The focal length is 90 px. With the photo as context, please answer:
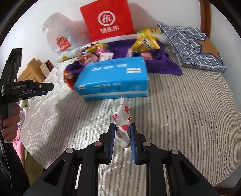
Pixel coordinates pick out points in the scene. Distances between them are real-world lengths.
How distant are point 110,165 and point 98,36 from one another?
53.4 centimetres

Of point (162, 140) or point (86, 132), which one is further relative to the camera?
point (86, 132)

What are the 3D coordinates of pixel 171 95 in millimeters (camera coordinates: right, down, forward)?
(111, -15, 189)

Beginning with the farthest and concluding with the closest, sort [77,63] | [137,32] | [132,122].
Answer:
[137,32]
[77,63]
[132,122]

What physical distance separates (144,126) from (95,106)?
119mm

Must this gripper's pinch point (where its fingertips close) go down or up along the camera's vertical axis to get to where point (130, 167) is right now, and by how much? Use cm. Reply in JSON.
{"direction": "down", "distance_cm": 7.2}

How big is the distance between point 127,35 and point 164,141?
0.421m

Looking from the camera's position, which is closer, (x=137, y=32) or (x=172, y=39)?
(x=172, y=39)

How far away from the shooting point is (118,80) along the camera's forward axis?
16.3 cm

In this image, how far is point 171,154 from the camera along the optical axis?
62mm

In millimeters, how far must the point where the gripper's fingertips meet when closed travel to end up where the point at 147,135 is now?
54

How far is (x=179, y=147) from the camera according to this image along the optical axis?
0.419ft

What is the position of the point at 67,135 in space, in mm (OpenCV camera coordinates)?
(-129, 75, 181)

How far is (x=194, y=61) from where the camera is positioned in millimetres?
203

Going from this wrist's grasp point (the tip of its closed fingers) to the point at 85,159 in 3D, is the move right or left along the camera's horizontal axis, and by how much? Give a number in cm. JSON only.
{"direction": "left", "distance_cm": 2.9}

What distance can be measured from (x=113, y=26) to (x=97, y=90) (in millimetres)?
372

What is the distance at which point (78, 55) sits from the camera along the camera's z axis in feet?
0.881

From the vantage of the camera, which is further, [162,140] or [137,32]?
[137,32]

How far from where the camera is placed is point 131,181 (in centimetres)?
11.3

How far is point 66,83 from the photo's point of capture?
256mm

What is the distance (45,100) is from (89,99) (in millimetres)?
242

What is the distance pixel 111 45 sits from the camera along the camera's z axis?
0.361 metres

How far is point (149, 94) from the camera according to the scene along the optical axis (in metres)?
0.202

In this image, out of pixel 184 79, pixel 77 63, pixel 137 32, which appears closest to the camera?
pixel 184 79

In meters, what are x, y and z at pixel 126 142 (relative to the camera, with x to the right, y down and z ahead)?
(0.006, 0.061, 0.133)

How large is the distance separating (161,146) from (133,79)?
127 millimetres

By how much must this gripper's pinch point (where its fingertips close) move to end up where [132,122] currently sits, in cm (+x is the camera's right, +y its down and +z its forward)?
(1.8, 0.1, 4.3)
